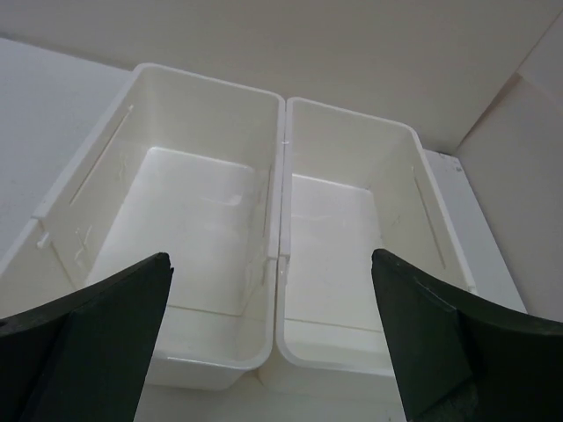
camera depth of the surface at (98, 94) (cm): 43.0
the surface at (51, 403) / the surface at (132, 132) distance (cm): 28.6
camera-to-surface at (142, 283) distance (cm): 11.9
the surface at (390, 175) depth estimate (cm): 39.3
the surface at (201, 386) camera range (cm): 21.7
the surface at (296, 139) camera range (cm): 38.3
